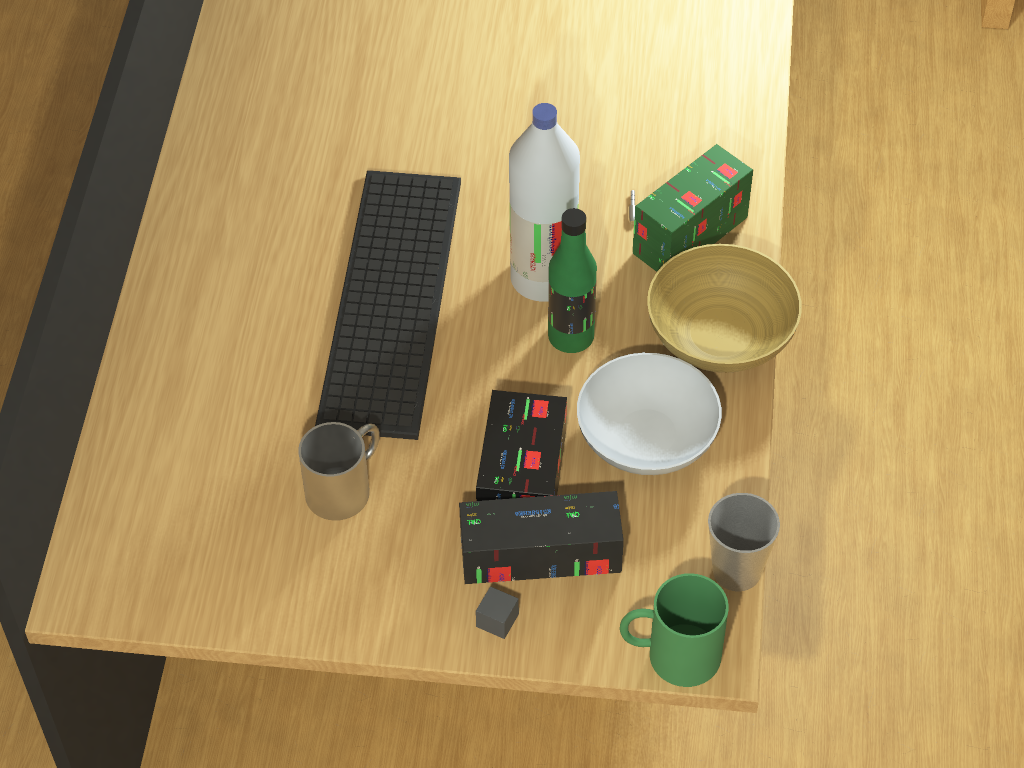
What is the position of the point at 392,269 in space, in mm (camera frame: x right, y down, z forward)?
(-158, -151, 2842)

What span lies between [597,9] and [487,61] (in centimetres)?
19.2

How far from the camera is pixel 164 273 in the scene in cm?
286.3

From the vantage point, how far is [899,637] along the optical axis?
3.31 metres

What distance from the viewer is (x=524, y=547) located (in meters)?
2.52

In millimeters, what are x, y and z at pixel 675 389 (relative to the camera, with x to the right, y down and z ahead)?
(206, 7, 2721)

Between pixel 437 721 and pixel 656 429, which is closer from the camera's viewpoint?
pixel 656 429

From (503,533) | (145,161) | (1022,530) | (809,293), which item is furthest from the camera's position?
(809,293)

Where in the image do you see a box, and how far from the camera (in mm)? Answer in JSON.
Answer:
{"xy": [541, 537], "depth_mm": 2525}

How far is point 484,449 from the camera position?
2.60 metres

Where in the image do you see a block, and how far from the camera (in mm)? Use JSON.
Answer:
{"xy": [497, 612], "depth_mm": 2505}

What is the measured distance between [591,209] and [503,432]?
1.449ft

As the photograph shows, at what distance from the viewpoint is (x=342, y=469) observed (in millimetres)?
2668

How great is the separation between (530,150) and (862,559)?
1087 mm

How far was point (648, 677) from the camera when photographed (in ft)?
8.19

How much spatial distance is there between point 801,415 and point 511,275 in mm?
892

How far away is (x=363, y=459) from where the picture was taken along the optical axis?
101.34 inches

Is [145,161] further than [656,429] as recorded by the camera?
Yes

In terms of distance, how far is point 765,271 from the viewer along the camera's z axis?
2.80 meters
